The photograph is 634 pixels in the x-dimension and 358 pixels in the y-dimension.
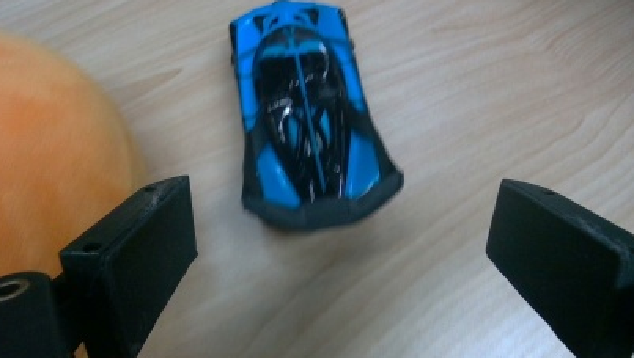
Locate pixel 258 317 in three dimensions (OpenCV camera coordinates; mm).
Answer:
(-26, 63, 152)

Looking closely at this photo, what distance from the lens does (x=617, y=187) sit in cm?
17.8

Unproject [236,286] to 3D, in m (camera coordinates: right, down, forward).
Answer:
(-0.037, 0.050, 0.158)

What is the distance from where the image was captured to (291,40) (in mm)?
182

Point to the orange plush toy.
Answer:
(43, 151)

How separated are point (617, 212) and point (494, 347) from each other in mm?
96

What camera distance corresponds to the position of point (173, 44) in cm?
21.6

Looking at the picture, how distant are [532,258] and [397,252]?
3.39 inches

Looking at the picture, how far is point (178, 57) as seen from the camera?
212 mm

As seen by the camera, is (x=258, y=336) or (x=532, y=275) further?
(x=258, y=336)

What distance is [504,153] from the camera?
18.6 cm

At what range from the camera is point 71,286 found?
0.06 metres

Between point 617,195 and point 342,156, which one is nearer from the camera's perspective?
point 342,156

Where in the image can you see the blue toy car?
(307, 112)

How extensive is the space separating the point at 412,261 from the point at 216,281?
0.306 ft

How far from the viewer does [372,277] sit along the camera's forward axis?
16.0cm

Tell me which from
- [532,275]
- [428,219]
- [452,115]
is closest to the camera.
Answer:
[532,275]

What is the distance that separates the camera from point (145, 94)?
201 mm

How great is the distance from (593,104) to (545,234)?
0.564 ft
